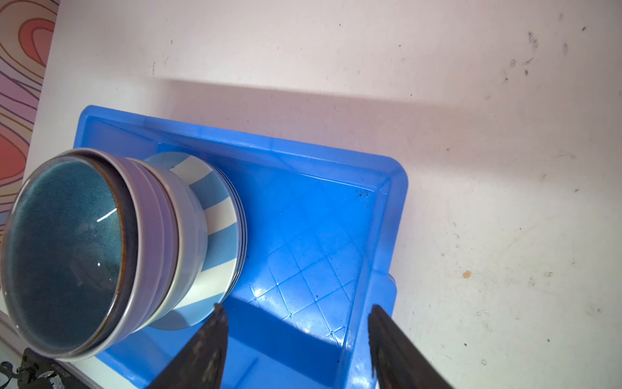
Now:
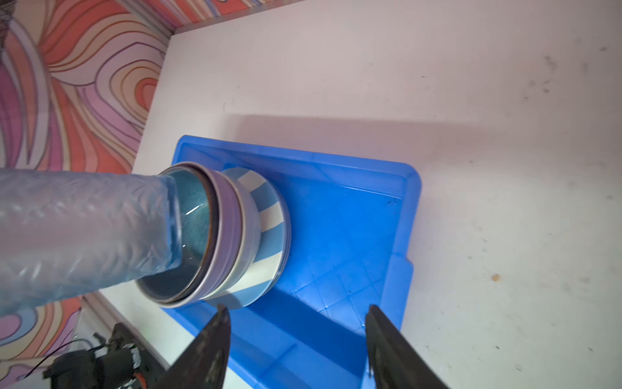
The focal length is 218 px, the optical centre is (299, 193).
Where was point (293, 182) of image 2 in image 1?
[248, 169]
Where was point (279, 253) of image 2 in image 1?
[233, 260]
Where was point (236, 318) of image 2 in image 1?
[183, 337]
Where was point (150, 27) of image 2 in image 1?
out of view
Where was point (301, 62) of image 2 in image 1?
[254, 14]
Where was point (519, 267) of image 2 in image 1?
[489, 263]
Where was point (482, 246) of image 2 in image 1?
[456, 242]
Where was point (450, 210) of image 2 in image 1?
[425, 203]
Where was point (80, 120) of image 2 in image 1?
out of view
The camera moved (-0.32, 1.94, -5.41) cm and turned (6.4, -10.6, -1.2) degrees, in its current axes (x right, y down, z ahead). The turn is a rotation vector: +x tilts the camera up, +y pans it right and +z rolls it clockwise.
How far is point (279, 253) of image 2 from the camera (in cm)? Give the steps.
In image 1: (233, 260)
Lens distortion: small
Without the rotation = (233, 260) rotated by (-6.4, 10.6, 1.2) degrees = (272, 284)
Disparity in y = 284 - 253 = 31 px
Pixels from centre = 284 - 193 = 91 px
Depth = (focal length * move down - pixels from centre * move ahead) / disparity = (218 * 1.94 - 91 * (-5.41)) / 31 = (422.92 - (-492.31)) / 31 = 915.23 / 31 = 29.5 cm
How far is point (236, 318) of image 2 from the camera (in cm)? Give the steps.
In image 1: (183, 337)
Lens distortion: small, but non-square pixels can throw off triangulation
Depth ~ 31.9 cm
